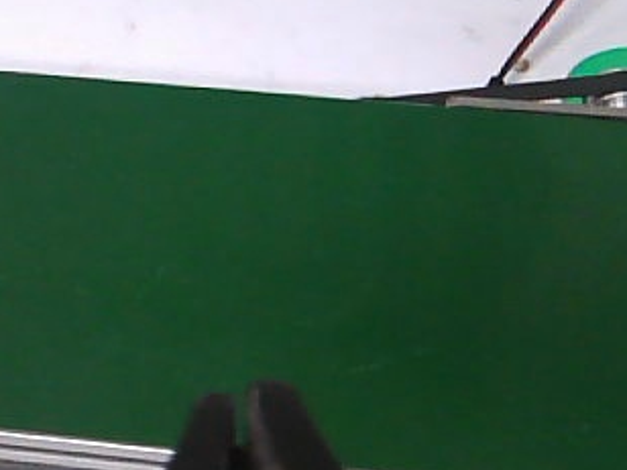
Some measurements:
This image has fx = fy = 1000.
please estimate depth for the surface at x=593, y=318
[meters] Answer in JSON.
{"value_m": 0.335}
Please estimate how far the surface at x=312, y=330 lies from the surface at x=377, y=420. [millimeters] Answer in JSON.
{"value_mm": 36}
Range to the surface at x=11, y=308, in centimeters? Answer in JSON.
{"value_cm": 32.6}
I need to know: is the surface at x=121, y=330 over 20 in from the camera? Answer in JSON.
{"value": false}
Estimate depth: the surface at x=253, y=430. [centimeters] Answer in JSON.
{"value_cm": 10.1}
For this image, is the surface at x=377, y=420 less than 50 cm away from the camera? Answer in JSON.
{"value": true}
